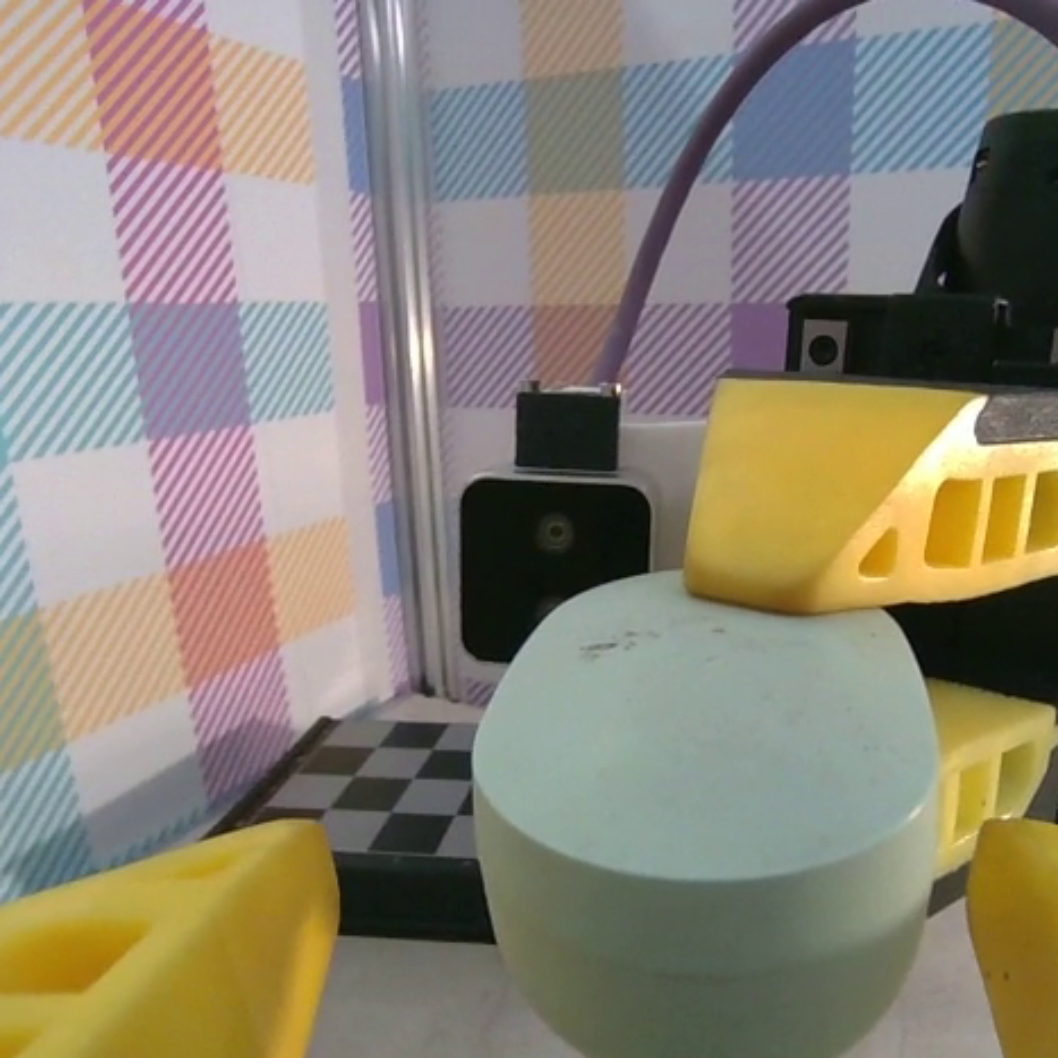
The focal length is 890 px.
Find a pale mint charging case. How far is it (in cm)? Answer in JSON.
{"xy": [703, 832], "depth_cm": 6.1}
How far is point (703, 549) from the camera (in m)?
0.10
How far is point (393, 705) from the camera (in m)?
0.82
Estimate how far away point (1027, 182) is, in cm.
20.9
